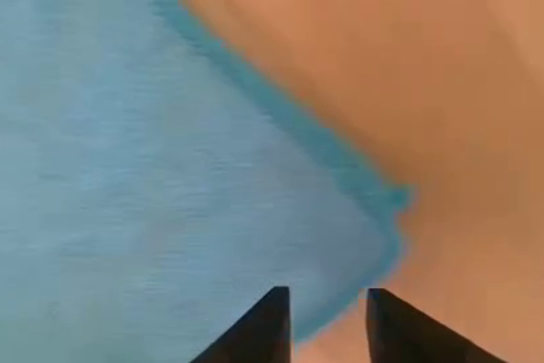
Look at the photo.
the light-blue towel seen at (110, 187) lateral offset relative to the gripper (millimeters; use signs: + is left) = 67
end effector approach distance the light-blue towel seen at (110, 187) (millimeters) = 34
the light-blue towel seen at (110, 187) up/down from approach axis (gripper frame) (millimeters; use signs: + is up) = 24
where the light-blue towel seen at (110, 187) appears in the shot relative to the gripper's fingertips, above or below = above
